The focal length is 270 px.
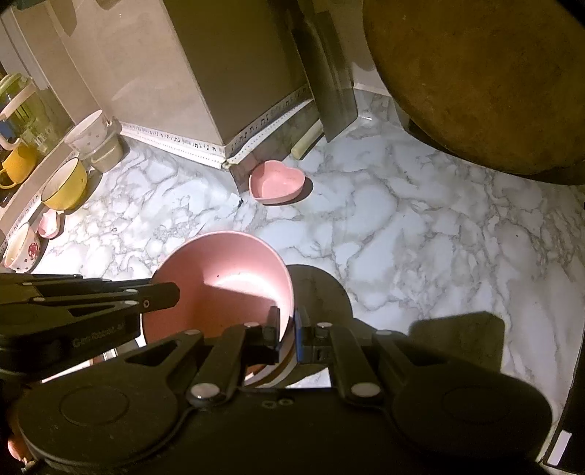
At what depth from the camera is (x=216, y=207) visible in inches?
14.08

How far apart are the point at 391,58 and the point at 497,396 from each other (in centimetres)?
33.4

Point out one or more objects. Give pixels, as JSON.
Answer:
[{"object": "yellow mug", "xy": [22, 163]}]

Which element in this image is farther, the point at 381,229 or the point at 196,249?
the point at 381,229

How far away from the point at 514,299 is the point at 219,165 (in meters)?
0.378

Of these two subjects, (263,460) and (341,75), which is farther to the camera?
(341,75)

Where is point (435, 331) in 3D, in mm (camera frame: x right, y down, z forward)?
(140, 78, 222)

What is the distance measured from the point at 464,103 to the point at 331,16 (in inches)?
8.76

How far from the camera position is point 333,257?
285 mm

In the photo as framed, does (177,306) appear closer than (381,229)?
Yes

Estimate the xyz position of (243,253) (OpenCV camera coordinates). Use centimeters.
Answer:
(-3.1, 0.3, 18.9)

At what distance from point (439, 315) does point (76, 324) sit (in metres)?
0.276

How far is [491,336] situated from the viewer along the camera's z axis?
0.668ft

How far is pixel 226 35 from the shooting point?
22.2cm

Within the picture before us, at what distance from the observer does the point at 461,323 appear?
21.9cm

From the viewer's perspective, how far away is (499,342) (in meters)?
0.198

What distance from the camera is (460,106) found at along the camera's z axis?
0.837 feet

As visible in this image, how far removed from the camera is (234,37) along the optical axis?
23.0cm
